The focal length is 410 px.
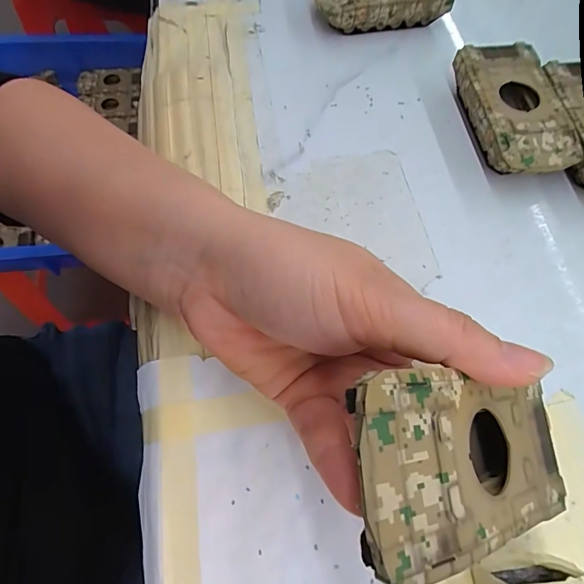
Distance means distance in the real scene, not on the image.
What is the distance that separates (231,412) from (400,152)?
0.606 feet

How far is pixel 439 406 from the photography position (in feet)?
0.376

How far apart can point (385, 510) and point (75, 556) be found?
0.248m

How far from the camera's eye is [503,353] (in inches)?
4.86

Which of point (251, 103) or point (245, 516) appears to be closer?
point (245, 516)

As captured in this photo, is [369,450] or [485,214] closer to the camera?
[369,450]

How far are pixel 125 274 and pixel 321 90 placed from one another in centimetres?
18.4

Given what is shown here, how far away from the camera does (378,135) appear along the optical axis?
261 millimetres

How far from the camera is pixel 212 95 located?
0.868 ft

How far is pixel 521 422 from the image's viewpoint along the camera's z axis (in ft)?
0.468

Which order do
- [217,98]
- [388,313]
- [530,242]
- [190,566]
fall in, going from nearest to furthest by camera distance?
[388,313] < [190,566] < [530,242] < [217,98]

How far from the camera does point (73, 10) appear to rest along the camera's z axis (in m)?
0.781

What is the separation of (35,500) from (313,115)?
0.291m

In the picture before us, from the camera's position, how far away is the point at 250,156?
252mm

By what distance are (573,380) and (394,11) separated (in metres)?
0.263

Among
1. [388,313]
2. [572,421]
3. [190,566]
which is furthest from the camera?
[572,421]

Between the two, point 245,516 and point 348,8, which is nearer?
point 245,516

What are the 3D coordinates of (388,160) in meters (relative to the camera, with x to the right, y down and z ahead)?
(0.060, -0.082, 0.254)

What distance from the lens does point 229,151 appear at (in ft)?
0.808

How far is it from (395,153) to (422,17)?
122mm

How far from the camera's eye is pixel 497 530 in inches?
4.65

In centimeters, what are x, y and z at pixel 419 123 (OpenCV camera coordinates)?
(8.4, -11.2, 26.8)

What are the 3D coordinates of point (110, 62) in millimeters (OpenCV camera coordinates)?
(-281, -356, 638)
